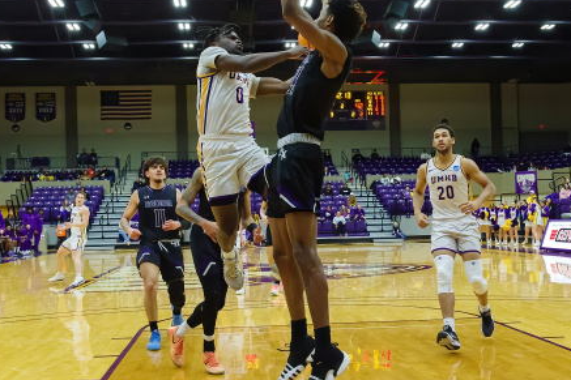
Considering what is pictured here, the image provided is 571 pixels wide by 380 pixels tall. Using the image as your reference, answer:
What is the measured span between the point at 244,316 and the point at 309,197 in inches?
181

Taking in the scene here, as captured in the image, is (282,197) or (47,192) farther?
(47,192)

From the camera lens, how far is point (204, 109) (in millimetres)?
4445

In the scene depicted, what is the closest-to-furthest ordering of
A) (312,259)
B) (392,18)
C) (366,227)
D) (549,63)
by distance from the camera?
(312,259)
(392,18)
(366,227)
(549,63)

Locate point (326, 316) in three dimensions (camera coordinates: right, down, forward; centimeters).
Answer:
(23, 70, 355)

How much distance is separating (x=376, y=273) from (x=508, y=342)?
7.12 meters

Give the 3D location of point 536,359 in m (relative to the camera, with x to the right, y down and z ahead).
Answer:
(1.98, 1.34, 4.97)

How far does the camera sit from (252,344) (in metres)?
6.08

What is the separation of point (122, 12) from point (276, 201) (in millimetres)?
23049

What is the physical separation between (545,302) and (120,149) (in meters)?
29.4

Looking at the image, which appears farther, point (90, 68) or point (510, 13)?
point (90, 68)

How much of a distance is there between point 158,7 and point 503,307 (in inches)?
793

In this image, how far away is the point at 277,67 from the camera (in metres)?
30.2

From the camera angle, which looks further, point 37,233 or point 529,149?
point 529,149

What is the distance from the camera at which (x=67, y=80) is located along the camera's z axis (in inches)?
1265

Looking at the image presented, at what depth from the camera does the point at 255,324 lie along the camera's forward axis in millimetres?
7219

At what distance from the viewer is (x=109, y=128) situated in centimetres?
3475

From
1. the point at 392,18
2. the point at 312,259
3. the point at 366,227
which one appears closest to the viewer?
the point at 312,259

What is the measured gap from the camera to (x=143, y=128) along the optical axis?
34640 millimetres

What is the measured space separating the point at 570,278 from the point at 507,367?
281 inches

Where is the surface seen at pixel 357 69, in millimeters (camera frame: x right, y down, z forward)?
(3505, -5861, 30723)

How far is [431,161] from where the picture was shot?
248 inches

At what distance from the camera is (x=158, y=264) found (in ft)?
19.8
